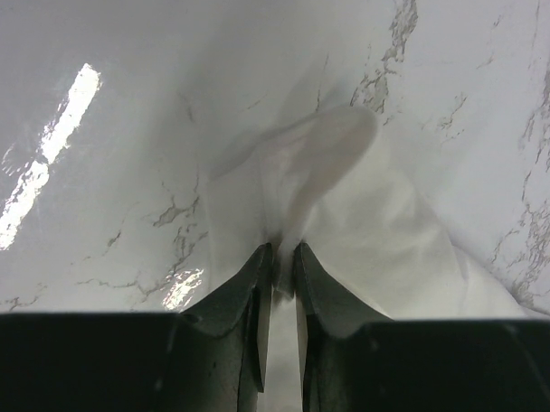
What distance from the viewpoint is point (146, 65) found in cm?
11.8

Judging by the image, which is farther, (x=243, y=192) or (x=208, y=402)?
(x=243, y=192)

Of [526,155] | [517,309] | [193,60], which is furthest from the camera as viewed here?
[517,309]

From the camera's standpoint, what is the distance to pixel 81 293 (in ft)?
0.449

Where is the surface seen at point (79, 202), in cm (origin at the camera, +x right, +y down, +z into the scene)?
(-6.9, -0.1, 12.6)

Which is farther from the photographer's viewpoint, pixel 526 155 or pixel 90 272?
pixel 526 155

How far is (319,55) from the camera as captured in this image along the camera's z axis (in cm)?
13.5

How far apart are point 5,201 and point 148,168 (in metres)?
0.046

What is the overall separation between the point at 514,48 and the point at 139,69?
164mm

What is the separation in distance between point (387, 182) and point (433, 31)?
0.066m

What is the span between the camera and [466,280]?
0.194 m

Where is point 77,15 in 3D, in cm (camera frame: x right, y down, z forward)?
(-6.0, -5.8, 10.8)

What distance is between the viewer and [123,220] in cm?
13.2

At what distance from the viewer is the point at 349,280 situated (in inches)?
6.62

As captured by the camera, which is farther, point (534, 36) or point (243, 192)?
point (534, 36)

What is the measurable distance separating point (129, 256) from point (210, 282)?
3.5 centimetres

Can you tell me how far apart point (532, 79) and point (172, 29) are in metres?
0.170

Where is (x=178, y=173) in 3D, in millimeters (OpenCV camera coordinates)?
(-36, -12, 133)

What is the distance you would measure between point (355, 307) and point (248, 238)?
0.244ft

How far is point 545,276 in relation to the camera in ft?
0.750

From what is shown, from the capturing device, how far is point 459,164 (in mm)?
174

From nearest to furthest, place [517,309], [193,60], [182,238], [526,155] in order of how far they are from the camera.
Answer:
[193,60]
[182,238]
[526,155]
[517,309]

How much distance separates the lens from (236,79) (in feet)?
0.420
